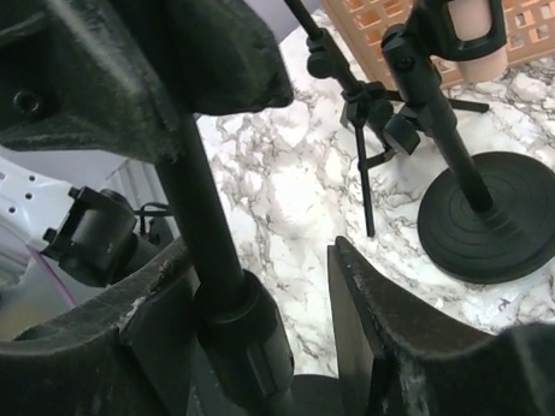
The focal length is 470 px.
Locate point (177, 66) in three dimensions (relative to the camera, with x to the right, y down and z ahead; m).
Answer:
(-0.016, -0.023, 0.076)

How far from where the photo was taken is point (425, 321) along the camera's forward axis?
0.260 ft

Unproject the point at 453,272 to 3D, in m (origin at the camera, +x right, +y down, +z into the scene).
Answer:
(0.133, 0.049, 0.357)

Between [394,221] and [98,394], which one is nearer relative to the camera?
[98,394]

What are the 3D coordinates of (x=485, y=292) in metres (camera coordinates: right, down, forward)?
(0.152, 0.062, 0.342)

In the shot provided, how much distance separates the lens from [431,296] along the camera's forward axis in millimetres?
365

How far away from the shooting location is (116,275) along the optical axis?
1.647 ft

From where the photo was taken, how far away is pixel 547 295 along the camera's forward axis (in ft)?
1.04

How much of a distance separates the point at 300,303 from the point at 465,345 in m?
0.38

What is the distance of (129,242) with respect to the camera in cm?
51.0

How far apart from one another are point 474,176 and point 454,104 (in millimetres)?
128

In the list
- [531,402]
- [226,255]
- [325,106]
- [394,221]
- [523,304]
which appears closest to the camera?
[531,402]

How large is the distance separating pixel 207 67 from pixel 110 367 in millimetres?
49

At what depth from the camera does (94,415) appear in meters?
0.07

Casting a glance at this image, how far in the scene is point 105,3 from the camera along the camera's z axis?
66mm

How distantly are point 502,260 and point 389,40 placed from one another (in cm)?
18.3

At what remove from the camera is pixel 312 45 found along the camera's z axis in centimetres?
34.9

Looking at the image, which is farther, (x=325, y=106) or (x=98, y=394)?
(x=325, y=106)

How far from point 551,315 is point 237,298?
27.6cm

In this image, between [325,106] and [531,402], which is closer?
[531,402]

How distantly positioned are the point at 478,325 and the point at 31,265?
707 millimetres

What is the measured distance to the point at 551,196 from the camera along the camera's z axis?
1.106 ft

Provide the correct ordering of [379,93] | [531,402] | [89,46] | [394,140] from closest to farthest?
[531,402] → [89,46] → [394,140] → [379,93]
